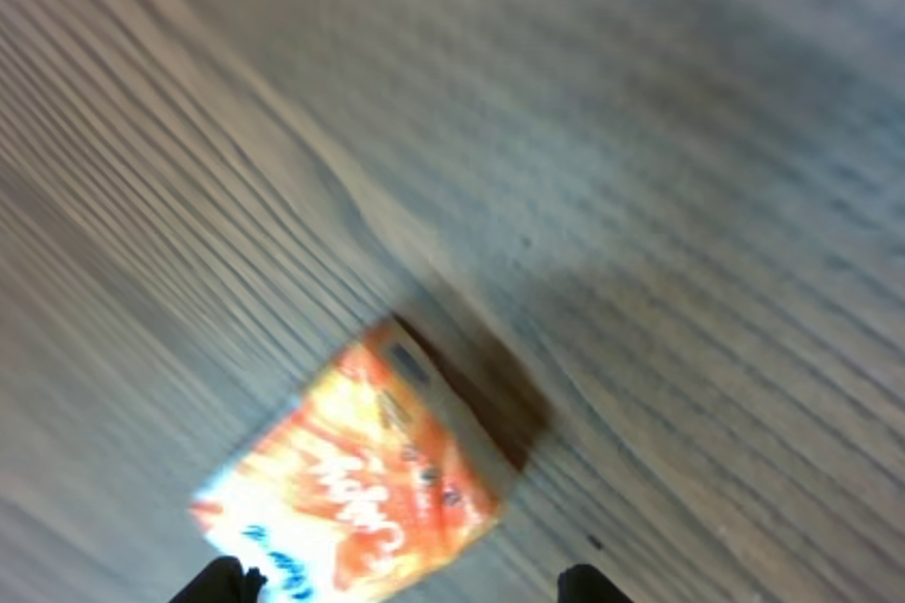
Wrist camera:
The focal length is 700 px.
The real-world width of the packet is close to 7 centimetres.
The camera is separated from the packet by 17 centimetres.
